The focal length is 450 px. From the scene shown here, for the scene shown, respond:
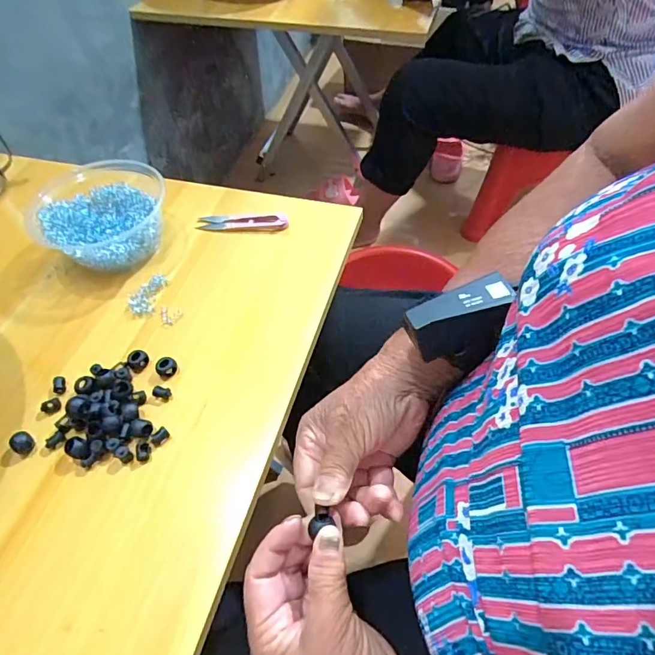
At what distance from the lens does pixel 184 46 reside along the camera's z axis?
3.364ft

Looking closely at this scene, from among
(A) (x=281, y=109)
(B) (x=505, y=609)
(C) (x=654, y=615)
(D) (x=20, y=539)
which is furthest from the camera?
(A) (x=281, y=109)

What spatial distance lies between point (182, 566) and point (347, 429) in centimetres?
15.2

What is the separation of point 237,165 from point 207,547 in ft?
3.788

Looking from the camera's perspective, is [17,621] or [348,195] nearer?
[17,621]

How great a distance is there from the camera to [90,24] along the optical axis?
796mm

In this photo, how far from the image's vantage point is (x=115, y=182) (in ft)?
1.622

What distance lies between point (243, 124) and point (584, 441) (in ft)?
4.698

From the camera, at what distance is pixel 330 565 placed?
274mm

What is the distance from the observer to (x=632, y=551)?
5.56 inches

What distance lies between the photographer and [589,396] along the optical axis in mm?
168

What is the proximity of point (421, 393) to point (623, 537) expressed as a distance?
0.187 metres

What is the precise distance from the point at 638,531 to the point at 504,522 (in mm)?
64

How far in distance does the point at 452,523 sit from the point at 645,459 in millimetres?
119

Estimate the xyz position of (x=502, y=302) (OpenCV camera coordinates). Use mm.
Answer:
(107, -16, 278)

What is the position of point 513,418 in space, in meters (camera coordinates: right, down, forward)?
(0.086, 0.042, 0.210)

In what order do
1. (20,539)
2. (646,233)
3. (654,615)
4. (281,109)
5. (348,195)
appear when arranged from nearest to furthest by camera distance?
(654,615), (646,233), (20,539), (348,195), (281,109)

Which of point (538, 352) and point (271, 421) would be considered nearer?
point (538, 352)

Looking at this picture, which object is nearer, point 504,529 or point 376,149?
point 504,529

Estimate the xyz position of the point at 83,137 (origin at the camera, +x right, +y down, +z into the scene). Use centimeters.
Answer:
(-45.1, -35.1, 84.1)

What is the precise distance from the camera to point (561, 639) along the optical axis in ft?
0.501

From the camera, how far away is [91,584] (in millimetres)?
311

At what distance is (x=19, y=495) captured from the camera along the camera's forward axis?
34.6 centimetres
